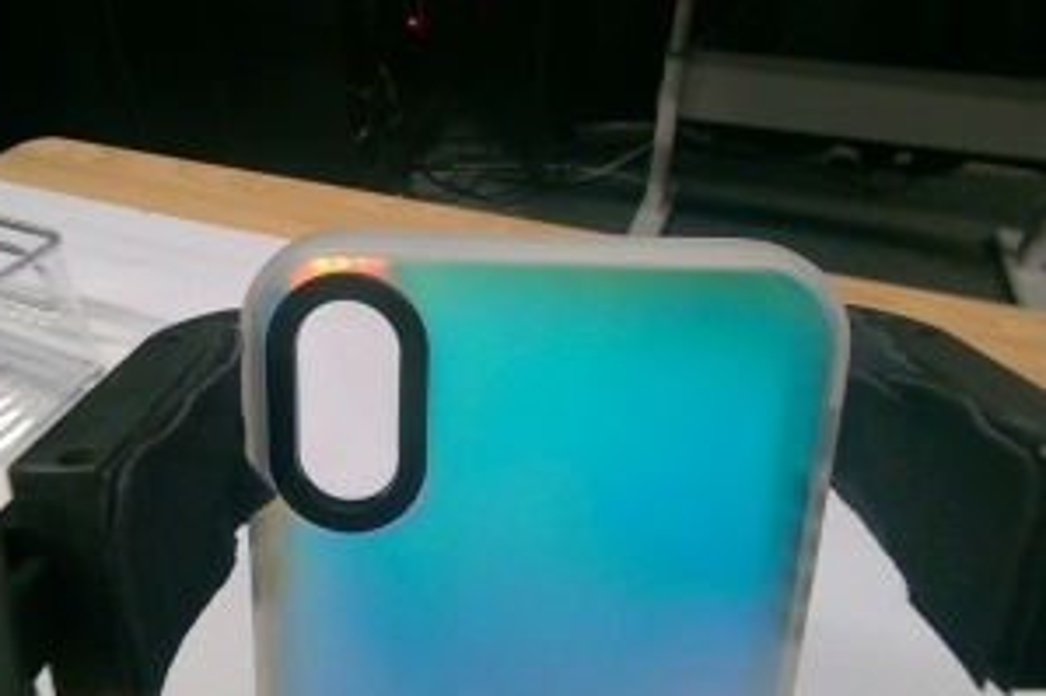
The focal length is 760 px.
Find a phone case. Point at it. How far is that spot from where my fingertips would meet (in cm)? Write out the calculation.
Where the fingertips would meet: pixel (530, 362), depth ≈ 11.2 cm
Phone case: pixel (561, 578), depth ≈ 9.1 cm
Ahead = object depth − fingertip depth = 9.1 − 11.2 = -2.1 cm
Right of the fingertips ≈ 0.2 cm
Down from the fingertips ≈ 2.4 cm
Distance = √(ahead² + right² + down²) = √((-2.1)² + 0.2² + 2.4²) = 3.2 cm
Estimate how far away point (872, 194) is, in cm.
179.4
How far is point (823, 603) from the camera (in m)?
0.256
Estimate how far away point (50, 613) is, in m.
0.061
